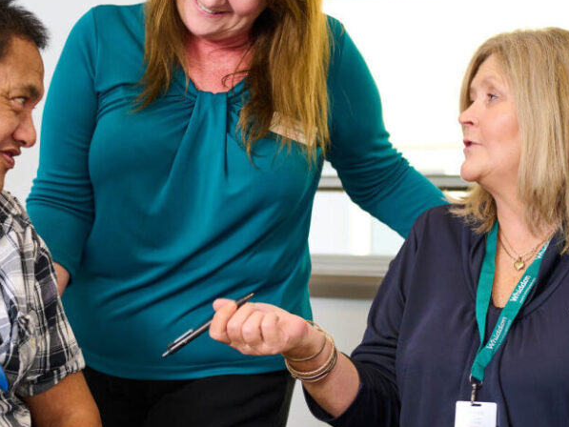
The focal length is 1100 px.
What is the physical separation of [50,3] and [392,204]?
5.98 ft

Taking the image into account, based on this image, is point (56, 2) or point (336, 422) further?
point (56, 2)

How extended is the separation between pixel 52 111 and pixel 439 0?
1.72 meters

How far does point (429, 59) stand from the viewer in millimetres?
3336

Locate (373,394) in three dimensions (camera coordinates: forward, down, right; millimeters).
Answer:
(1707, 277, 135)

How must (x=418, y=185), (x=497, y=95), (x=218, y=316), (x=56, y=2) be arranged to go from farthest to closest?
(x=56, y=2)
(x=418, y=185)
(x=497, y=95)
(x=218, y=316)

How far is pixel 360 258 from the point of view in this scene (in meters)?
3.38

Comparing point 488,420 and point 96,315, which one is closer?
point 488,420

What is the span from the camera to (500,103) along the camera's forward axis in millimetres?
1796

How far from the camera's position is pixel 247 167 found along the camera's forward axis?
1875 mm

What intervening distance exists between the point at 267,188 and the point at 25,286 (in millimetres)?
473

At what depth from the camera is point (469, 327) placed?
1693 millimetres

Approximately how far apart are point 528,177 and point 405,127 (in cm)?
164

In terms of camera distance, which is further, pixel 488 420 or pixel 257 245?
pixel 257 245

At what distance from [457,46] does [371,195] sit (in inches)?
49.4

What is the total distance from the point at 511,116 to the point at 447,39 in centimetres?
158

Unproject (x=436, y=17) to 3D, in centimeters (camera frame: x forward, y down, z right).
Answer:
(332, -59, 45)

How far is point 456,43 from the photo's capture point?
3.30 m

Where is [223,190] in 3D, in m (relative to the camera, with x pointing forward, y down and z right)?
(1.86, -0.04, -0.10)

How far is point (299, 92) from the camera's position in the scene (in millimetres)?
1912

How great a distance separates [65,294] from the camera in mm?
1961

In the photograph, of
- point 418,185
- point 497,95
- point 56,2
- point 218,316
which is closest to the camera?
point 218,316

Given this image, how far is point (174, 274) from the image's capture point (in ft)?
6.19
